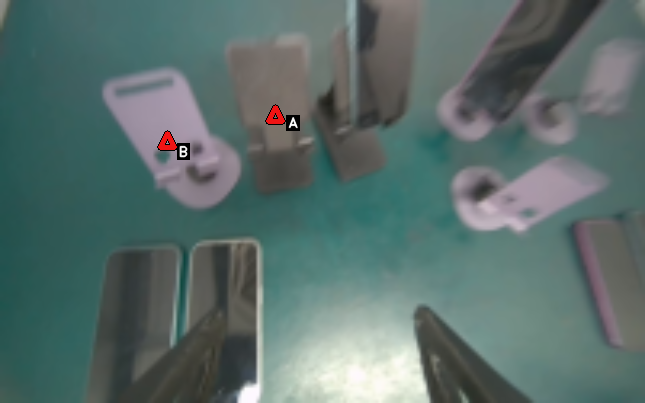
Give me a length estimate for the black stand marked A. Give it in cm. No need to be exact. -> 15 centimeters.
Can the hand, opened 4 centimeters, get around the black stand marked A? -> No.
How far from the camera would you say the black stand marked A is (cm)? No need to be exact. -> 21 centimeters.
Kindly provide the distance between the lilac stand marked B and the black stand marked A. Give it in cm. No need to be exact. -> 10 centimeters.
